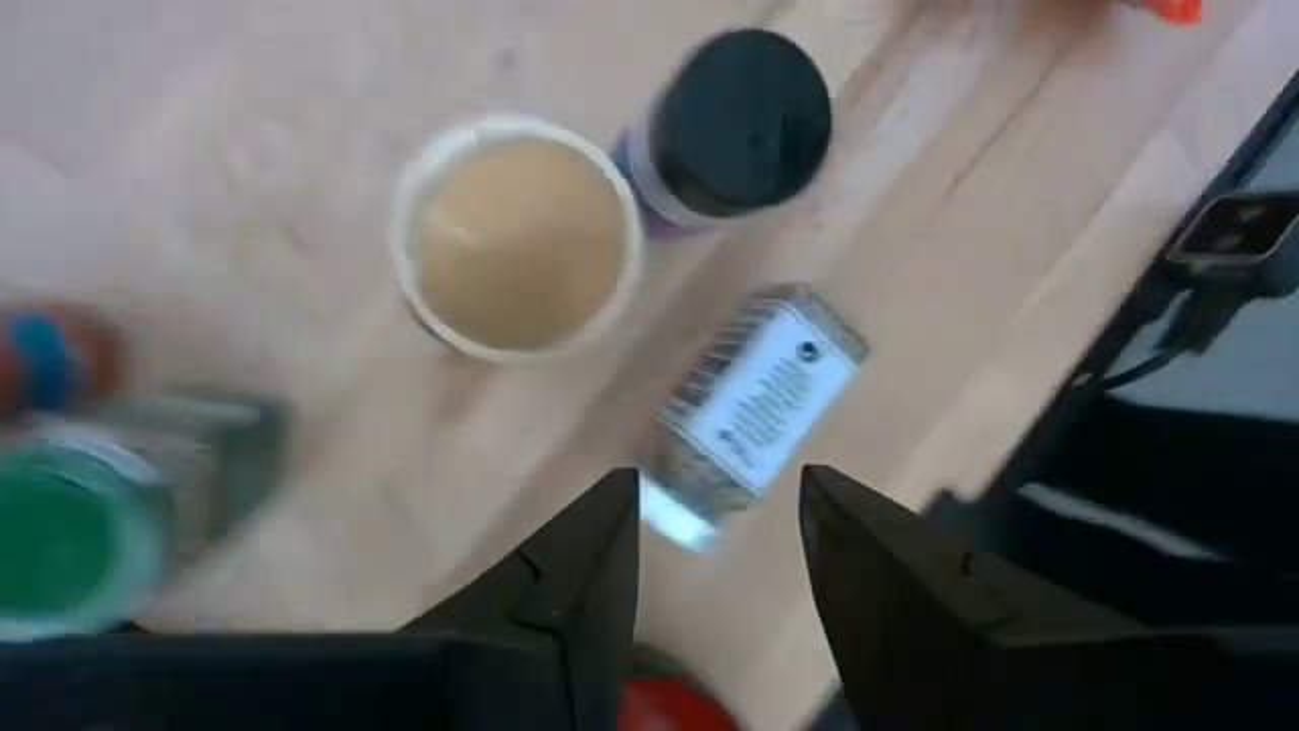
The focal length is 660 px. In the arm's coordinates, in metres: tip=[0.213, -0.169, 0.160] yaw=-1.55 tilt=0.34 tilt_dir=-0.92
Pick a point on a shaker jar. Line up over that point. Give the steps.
Shaker jar: at (756, 413)
Going straight down, the gripper lands at: (570, 359)
Gap right in the picture: about 0.062 m
Gap up in the picture: about -0.016 m
Picture right, in the arm's axes = (cos(yaw), sin(yaw)) = (cos(-1.55), sin(-1.55)) = (0.021, -1.000)
Picture up, in the arm's axes = (-sin(yaw), cos(yaw)) = (1.000, 0.021)
Move = gap right * picture right + gap up * picture up = 0.062 * (0.021, -1.000) + (-0.016) * (1.000, 0.021) = (-0.015, -0.062) m
Goal = tip + move = (0.213, -0.169) + (-0.015, -0.062) = (0.198, -0.231) m
Distance to move = sqrt((-0.015)^2 + (-0.062)^2) = 0.064 m
Lined up to begin with (within 0.02 m)? 0.064 >= 0.02, so no
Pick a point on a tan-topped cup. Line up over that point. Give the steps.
Tan-topped cup: at (516, 232)
Going straight down, the gripper lands at: (570, 359)
Gap right in the picture: about -0.027 m
Gap up in the picture: about 0.046 m
Picture right, in the arm's axes = (cos(yaw), sin(yaw)) = (cos(-1.55), sin(-1.55)) = (0.021, -1.000)
Picture up, in the arm's axes = (-sin(yaw), cos(yaw)) = (1.000, 0.021)
Move = gap right * picture right + gap up * picture up = -0.027 * (0.021, -1.000) + 0.046 * (1.000, 0.021) = (0.045, 0.028) m
Goal = tip + move = (0.213, -0.169) + (0.045, 0.028) = (0.258, -0.141) m
Distance to move = sqrt(0.045^2 + 0.028^2) = 0.053 m
Lined up to begin with (within 0.02 m)? 0.053 >= 0.02, so no
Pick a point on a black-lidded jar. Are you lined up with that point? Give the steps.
Black-lidded jar: at (749, 122)
Going straight down, the gripper lands at: (570, 359)
Gap right in the picture: about 0.031 m
Gap up in the picture: about 0.072 m
Picture right, in the arm's axes = (cos(yaw), sin(yaw)) = (cos(-1.55), sin(-1.55)) = (0.021, -1.000)
Picture up, in the arm's axes = (-sin(yaw), cos(yaw)) = (1.000, 0.021)
Move = gap right * picture right + gap up * picture up = 0.031 * (0.021, -1.000) + 0.072 * (1.000, 0.021) = (0.073, -0.029) m
Goal = tip + move = (0.213, -0.169) + (0.073, -0.029) = (0.286, -0.198) m
Distance to move = sqrt(0.073^2 + (-0.029)^2) = 0.079 m
Lined up (within 0.02 m)? 0.079 >= 0.02, so no
